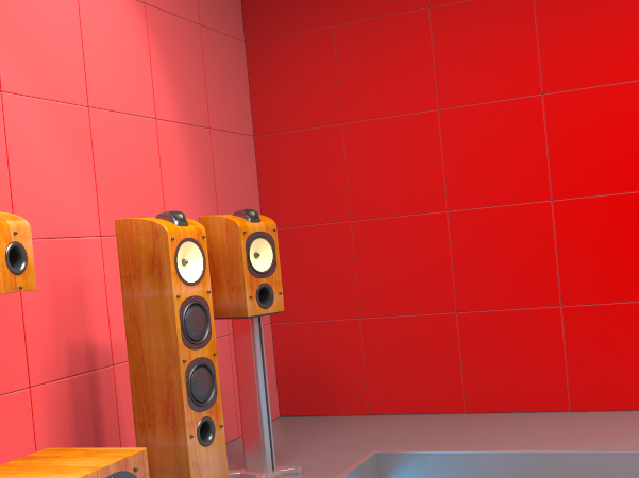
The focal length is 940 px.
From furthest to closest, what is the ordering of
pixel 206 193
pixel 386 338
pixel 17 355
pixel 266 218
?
pixel 386 338 → pixel 206 193 → pixel 266 218 → pixel 17 355

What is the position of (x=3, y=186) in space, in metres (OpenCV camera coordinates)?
(-1.05, -0.17, 3.11)

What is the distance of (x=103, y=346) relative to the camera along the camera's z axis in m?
3.55

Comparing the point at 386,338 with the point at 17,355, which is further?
the point at 386,338

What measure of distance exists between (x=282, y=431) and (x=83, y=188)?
1700 millimetres

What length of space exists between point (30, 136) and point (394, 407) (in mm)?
2376

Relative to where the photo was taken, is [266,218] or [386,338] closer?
[266,218]

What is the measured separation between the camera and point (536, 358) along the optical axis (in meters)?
4.50

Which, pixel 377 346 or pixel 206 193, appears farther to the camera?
pixel 377 346

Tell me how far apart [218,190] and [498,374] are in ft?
5.31

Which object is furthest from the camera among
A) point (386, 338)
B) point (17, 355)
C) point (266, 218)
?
point (386, 338)

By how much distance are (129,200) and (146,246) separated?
74cm

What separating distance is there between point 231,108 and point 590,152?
176cm

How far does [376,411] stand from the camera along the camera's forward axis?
15.7ft

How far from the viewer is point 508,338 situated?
455 cm

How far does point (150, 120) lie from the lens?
403cm

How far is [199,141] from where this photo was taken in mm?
4429

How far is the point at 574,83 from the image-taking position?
4.41 metres

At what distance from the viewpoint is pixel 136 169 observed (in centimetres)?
389

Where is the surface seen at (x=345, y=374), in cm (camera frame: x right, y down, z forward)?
(13, 70, 486)

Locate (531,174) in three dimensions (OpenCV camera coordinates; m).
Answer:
(1.00, -0.30, 4.49)

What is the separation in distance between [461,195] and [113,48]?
1.81 metres

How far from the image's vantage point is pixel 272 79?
496cm
